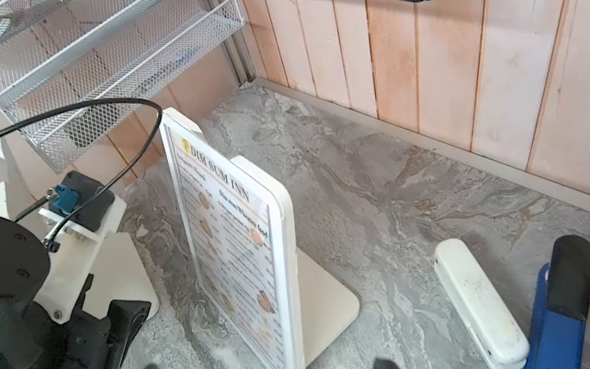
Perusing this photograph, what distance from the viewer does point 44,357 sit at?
0.767 feet

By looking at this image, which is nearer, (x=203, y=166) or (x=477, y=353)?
(x=203, y=166)

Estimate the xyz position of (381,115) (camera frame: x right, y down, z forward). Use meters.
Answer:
(0.125, -0.097, 0.598)

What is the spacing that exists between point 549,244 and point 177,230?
16.82 inches

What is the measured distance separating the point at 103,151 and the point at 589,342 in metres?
0.629

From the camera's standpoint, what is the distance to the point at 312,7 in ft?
1.838

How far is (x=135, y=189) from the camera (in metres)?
0.624

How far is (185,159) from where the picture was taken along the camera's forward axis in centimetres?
33.9

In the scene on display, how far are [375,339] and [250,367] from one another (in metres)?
0.125

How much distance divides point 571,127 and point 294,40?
38.6cm

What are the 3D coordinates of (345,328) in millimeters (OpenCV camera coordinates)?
(48, 130, 406)

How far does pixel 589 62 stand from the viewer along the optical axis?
1.222 feet

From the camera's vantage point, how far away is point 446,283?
15.36 inches

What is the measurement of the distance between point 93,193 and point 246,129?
39.4cm

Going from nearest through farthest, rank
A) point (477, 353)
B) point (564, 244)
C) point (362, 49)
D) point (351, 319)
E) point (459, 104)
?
1. point (564, 244)
2. point (477, 353)
3. point (351, 319)
4. point (459, 104)
5. point (362, 49)

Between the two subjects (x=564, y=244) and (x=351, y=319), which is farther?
(x=351, y=319)

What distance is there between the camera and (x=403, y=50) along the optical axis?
50.0 cm

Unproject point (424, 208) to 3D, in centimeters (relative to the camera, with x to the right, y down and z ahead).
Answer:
(14.3, 2.4, 46.7)

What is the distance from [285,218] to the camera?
9.98 inches

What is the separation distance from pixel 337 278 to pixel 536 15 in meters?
0.304

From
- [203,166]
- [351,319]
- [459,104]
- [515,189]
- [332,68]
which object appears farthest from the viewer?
[332,68]

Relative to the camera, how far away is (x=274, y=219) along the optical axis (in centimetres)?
25.7

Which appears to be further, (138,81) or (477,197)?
(138,81)
